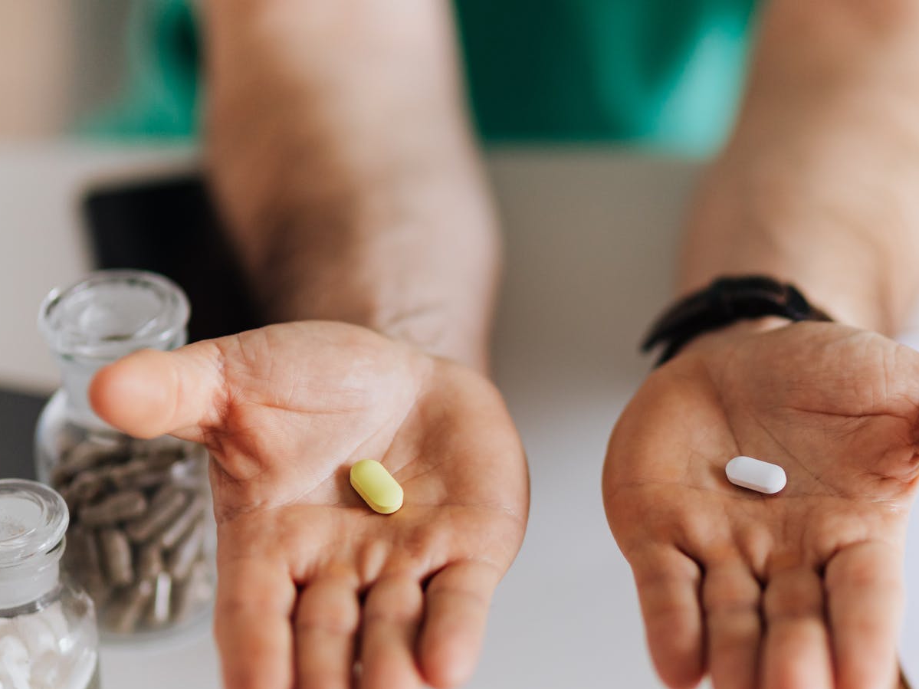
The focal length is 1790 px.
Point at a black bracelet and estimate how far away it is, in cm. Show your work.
Position in the image: (726, 310)
Endpoints: (643, 340), (801, 291)
Size in the image = √((801 − 643)² + (340 − 291)²) = 165 px
Physical size ≈ 5.6 cm
Depth = focal length × physical size / size in the image = 1790 × 5.6 / 165 = 60.8 cm
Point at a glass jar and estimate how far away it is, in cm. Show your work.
Position in the image: (119, 469)
Endpoints: (96, 273), (152, 633)
Size in the image = √((152 − 96)² + (633 − 273)²) = 364 px
Physical size ≈ 10.9 cm
Depth = focal length × physical size / size in the image = 1790 × 10.9 / 364 = 53.6 cm
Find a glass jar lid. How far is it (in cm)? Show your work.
Position in the image: (114, 315)
Endpoints: (37, 323), (188, 307)
Size in the image = √((188 − 37)² + (323 − 307)²) = 152 px
Physical size ≈ 4.5 cm
Depth = focal length × physical size / size in the image = 1790 × 4.5 / 152 = 53.0 cm
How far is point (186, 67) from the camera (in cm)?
87.3
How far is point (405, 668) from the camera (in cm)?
45.4
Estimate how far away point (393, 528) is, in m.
0.50
